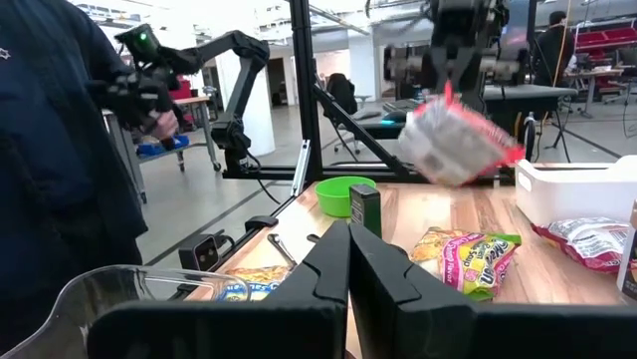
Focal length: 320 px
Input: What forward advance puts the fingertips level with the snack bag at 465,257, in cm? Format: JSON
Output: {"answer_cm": 21.7}
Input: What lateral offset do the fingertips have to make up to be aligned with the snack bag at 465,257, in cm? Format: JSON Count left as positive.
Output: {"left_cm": -15.5}
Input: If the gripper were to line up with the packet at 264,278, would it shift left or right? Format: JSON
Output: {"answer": "left"}
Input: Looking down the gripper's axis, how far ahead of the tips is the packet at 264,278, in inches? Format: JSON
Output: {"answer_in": 8.2}
